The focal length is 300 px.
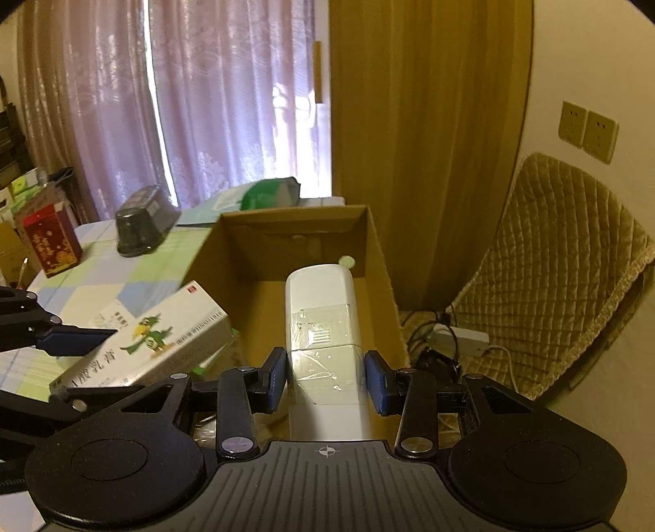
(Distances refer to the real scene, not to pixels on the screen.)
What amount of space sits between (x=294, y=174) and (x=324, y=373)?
147.5 centimetres

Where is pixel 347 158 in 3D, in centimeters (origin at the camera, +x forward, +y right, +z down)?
(66.1, 4.8, -28.7)

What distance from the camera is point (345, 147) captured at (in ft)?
2.113

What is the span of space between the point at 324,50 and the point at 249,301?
0.750m

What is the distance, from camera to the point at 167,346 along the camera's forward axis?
150 mm

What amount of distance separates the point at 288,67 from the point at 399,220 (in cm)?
95.6

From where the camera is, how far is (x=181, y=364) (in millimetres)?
156

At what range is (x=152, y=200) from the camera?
57.7cm

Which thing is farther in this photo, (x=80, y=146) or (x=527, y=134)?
(x=80, y=146)

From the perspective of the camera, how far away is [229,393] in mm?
83

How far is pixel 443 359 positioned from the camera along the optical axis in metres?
0.683

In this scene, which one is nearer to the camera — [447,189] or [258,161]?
[447,189]

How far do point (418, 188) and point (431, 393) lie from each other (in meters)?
0.719

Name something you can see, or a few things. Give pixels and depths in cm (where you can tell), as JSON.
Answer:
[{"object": "red box", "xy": [51, 242]}, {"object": "quilted chair", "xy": [565, 262], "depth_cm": 45.9}, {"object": "cardboard box", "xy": [294, 229], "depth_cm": 42.3}, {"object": "checked tablecloth", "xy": [122, 278], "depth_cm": 50.8}, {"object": "dark plastic container", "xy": [143, 229], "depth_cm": 55.5}, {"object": "green-and-white bag", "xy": [262, 196], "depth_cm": 58.8}]

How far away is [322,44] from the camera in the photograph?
0.716 metres

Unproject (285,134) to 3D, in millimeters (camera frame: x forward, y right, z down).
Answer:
(1349, -199, -717)

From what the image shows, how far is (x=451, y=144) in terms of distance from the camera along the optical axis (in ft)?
2.104

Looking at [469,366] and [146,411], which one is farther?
[469,366]
